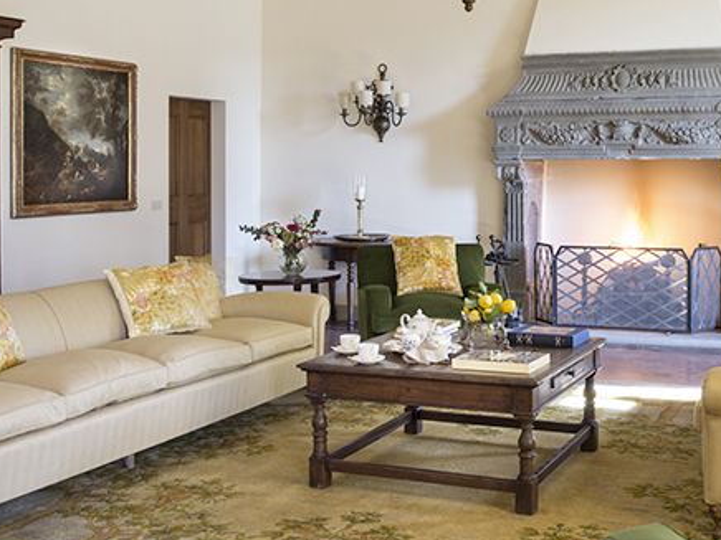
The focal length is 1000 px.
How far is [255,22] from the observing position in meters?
9.12

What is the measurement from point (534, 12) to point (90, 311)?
176 inches

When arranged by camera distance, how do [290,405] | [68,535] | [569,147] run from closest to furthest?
[68,535], [290,405], [569,147]

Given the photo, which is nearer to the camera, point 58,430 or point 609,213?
point 58,430

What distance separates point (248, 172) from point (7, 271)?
283 cm

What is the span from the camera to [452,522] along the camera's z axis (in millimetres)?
3863

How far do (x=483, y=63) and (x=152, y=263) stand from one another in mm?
3093

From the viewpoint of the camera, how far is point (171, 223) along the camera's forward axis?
8.54m

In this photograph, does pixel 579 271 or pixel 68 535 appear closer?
pixel 68 535

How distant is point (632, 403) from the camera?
553 cm

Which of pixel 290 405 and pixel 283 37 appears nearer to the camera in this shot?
pixel 290 405

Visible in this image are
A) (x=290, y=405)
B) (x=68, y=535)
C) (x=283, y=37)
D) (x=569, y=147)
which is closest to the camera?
(x=68, y=535)

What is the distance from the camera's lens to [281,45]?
9117 mm

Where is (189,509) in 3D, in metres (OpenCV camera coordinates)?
(-0.65, 0.92, 4.16)

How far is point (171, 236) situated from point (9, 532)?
4.73 metres

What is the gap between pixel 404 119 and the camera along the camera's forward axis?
861cm

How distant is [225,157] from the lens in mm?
8887

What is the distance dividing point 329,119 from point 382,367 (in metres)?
5.03

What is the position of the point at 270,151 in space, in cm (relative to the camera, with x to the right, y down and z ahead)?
(-80, -109, 924)

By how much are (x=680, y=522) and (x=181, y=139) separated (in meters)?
6.02

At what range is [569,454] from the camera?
14.5 ft

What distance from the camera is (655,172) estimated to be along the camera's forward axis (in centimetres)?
784

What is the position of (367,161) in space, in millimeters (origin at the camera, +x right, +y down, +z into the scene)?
(73, -961, 8777)
